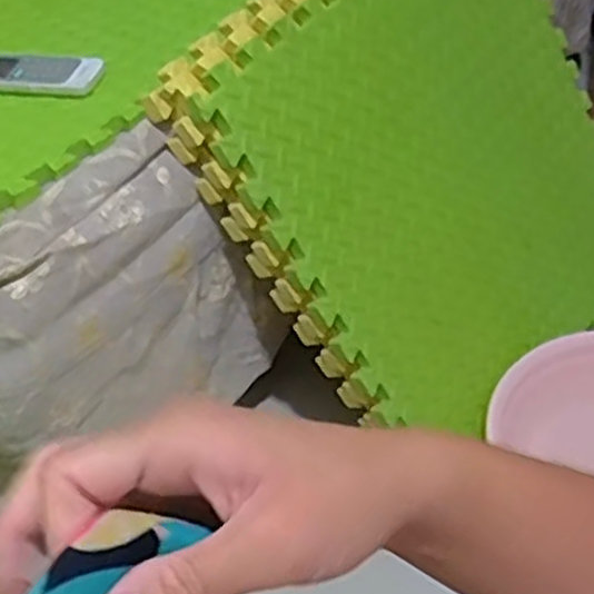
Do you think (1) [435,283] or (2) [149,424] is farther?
(1) [435,283]

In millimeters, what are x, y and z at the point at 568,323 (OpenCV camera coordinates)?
(380, 37, 1166)

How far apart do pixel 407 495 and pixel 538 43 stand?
3.255ft

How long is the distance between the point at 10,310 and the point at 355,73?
442 mm

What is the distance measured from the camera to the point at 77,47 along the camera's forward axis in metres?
0.977

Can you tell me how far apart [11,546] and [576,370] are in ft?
3.084

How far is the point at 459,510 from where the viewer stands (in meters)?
0.280

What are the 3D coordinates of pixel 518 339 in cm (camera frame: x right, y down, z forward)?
(28.8, 5.6, 108.3)

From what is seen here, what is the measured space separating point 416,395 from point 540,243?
0.330 meters

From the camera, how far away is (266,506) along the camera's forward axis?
0.242 meters

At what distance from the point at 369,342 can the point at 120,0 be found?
528mm

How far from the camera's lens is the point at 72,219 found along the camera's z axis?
75.9 cm

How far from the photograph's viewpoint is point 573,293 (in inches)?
46.55

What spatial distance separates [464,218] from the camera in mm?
1034

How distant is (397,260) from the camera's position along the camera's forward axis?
3.108 feet

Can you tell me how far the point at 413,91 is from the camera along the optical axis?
97.1cm

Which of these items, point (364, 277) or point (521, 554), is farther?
point (364, 277)

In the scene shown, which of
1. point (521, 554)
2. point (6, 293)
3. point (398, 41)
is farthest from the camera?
point (398, 41)

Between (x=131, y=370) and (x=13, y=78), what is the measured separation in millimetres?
341

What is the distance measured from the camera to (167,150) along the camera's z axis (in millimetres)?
830

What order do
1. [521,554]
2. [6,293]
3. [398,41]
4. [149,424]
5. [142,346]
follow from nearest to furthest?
[149,424], [521,554], [6,293], [142,346], [398,41]

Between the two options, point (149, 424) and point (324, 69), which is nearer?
point (149, 424)

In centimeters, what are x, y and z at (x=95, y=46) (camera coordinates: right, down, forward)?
(-23.3, -28.9, 96.7)
